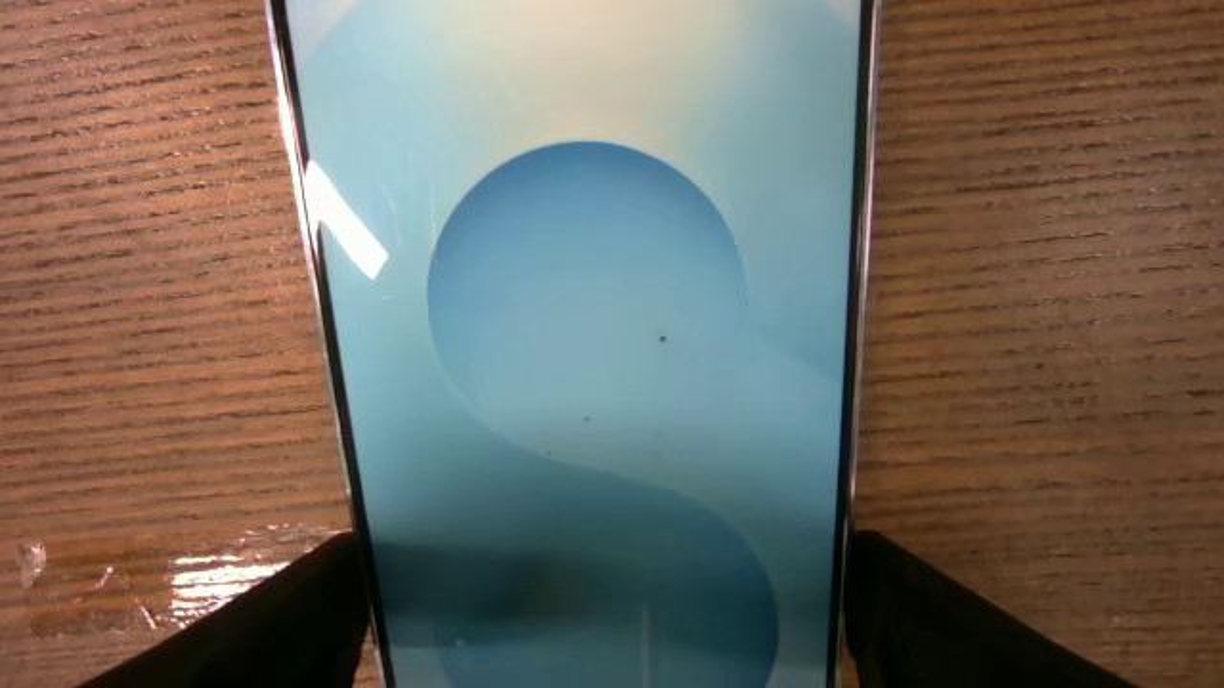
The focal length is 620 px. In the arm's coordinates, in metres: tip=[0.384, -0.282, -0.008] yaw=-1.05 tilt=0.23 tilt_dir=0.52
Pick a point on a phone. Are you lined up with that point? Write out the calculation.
Phone: at (580, 163)
Spot straight below the gripper: (606, 565)
Error right in the image ≈ -0.003 m
Error up in the image ≈ 0.058 m
Image right, in the arm's axes = (cos(yaw), sin(yaw)) = (cos(-1.05), sin(-1.05)) = (0.498, -0.867)
Image up, in the arm's axes = (-sin(yaw), cos(yaw)) = (0.867, 0.498)
Move = error right * image right + error up * image up = -0.003 * (0.498, -0.867) + 0.058 * (0.867, 0.498) = (0.049, 0.031) m
Goal = tip + move = (0.384, -0.282) + (0.049, 0.031) = (0.433, -0.251) m
Length of the move = sqrt(0.049^2 + 0.031^2) = 0.058 m
Lined up (within 0.02 m)? 0.058 >= 0.02, so no
